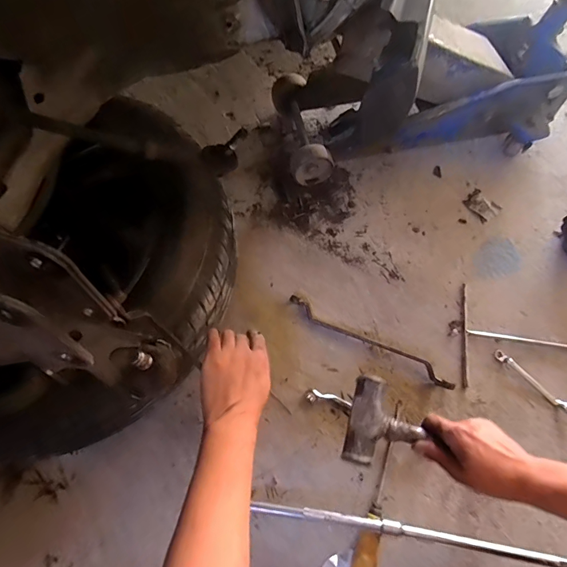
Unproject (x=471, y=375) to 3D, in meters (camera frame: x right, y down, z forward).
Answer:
(0.315, 0.154, 0.638)

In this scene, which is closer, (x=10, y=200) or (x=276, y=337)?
(x=10, y=200)

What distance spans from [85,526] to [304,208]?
635mm

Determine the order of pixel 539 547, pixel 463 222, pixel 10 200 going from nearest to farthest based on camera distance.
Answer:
pixel 10 200
pixel 539 547
pixel 463 222

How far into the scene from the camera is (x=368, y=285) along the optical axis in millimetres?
713

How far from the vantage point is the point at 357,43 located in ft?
2.024

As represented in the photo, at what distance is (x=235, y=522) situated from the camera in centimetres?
33.0

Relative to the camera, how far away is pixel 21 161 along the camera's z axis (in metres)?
0.437

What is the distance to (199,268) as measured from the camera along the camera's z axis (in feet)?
1.689

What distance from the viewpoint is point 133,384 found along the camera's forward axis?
1.119 ft

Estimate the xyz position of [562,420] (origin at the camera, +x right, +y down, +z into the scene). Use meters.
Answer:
(0.450, 0.222, 0.611)

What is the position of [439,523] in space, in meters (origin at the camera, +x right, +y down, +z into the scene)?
(0.224, 0.345, 0.547)

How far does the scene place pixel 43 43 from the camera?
40.4 cm

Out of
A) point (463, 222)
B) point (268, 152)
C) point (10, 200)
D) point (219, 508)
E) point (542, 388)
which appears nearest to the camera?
point (219, 508)

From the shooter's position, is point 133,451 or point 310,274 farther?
point 310,274

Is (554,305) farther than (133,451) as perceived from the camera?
Yes

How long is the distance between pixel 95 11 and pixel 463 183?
710 mm

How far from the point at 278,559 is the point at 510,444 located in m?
0.347

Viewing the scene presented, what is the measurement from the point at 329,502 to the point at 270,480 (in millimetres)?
91

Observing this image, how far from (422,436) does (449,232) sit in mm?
440

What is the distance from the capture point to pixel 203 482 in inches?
13.83

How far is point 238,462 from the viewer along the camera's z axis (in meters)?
0.379

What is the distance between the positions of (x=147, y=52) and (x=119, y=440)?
54.4 centimetres
